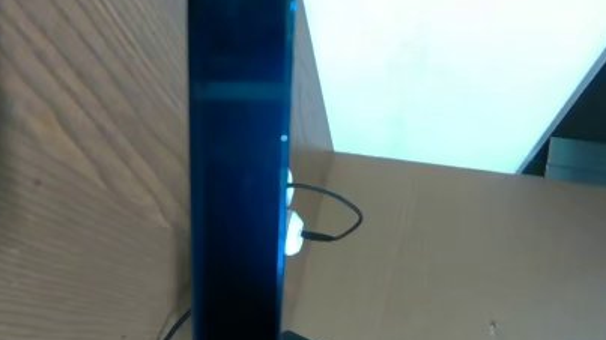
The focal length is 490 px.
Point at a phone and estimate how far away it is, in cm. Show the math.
Pixel: (239, 188)
Opposite edges: (191, 233), (283, 233)
Size in pixels = 283 - 191 = 92 px
Actual size ≈ 1.0 cm
Depth = focal length * actual size / size in pixels = 490 * 1.0 / 92 = 5.3 cm
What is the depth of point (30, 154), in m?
0.236
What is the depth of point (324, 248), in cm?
102.6
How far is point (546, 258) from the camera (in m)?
0.905
